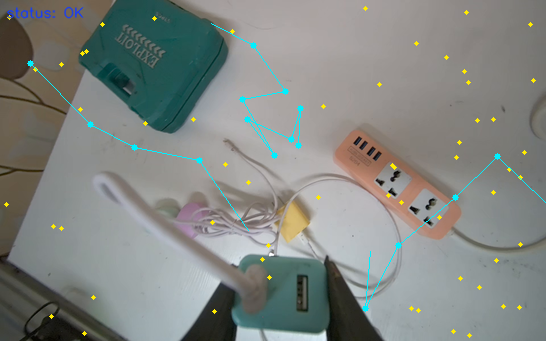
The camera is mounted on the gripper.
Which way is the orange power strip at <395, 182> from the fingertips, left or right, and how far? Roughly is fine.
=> right by 150 mm
